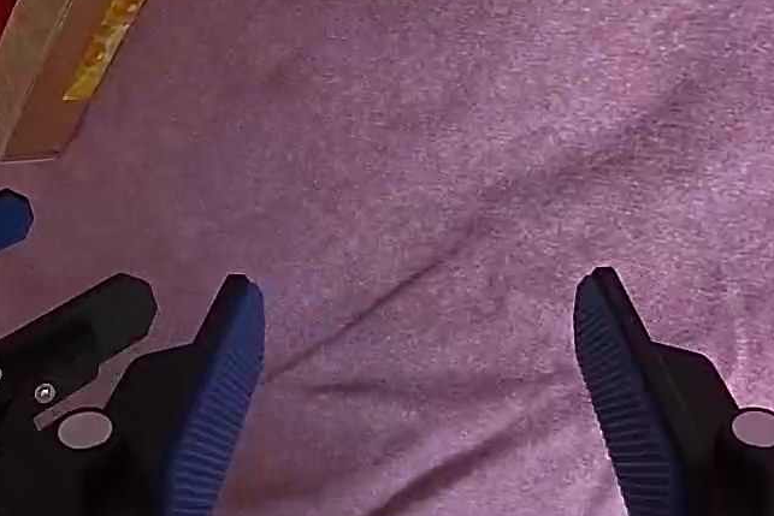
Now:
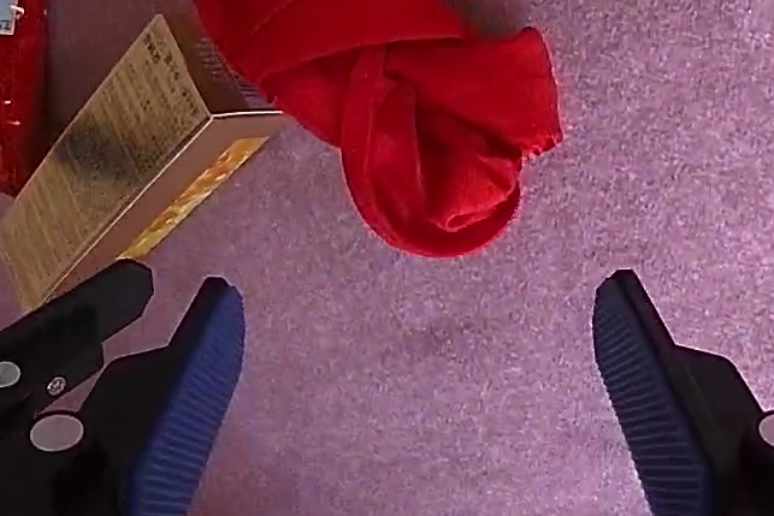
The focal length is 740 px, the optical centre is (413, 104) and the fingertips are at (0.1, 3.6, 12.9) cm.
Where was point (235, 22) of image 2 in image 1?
out of view
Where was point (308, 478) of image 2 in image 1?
[215, 254]
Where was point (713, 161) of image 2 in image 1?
out of view
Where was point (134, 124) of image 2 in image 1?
out of view
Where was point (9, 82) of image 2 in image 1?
out of view
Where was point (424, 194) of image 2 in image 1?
out of view
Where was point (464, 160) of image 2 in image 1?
out of view
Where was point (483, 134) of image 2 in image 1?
out of view
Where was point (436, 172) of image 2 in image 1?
out of view
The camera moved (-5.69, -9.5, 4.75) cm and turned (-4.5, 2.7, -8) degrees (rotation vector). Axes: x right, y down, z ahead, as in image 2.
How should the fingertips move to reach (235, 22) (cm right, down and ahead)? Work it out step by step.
Same point in image 1: out of view, so can't triangulate
Depth ≈ 15.7 cm
Right of the camera = (x - centre x) * depth / focal length = (235 - 413) * 15.7 / 740 = -3.8 cm
Down from the camera = (y - centre y) * depth / focal length = (22 - 104) * 15.7 / 740 = -1.7 cm
From the fingertips = (right, down, depth) - fingertips = (-3.8, -1.7, 15.7) - (0.1, 3.6, 12.9) = (-3.9, -5.3, 2.8) cm
Between the fingers? no
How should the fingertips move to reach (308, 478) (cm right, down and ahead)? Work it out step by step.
Same point in image 1: (215, 254)
Lens distortion: too large to triangulate
Depth ≈ 20.8 cm
Right of the camera ≈ -3.3 cm
Down from the camera ≈ 11.7 cm
From the fingertips = (right, down, depth) - fingertips = (-3.3, 11.7, 20.8) - (0.1, 3.6, 12.9) = (-3.4, 8.1, 7.9) cm
Between the fingers? no
